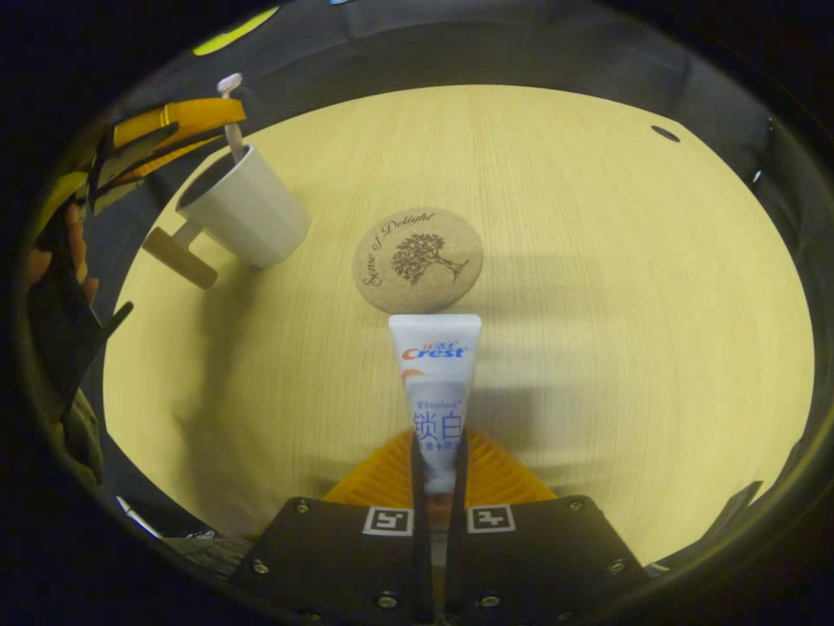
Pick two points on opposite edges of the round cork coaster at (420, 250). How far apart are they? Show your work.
Physical size: about 7.8 cm
Edges: (353, 262), (482, 259)
Size in the image = sqrt((482 - 353)^2 + (262 - 259)^2) = 129 px
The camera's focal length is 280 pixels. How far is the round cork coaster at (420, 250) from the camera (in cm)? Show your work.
Distance from the camera = focal length * physical size / size in the image = 280 * 7.8 / 129 = 16.9 cm
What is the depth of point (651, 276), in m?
0.142
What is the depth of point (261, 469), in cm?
13.2
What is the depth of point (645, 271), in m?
0.144
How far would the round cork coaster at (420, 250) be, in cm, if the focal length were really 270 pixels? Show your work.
Distance from the camera = focal length * physical size / size in the image = 270 * 7.8 / 129 = 16.3 cm
